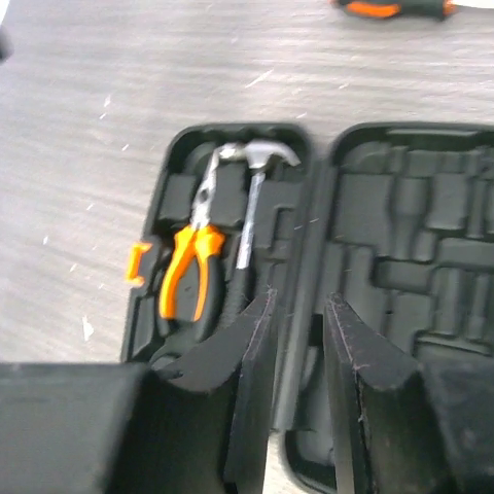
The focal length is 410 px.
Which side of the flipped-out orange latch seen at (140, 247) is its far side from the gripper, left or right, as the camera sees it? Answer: left
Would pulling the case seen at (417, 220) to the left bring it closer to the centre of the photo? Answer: yes
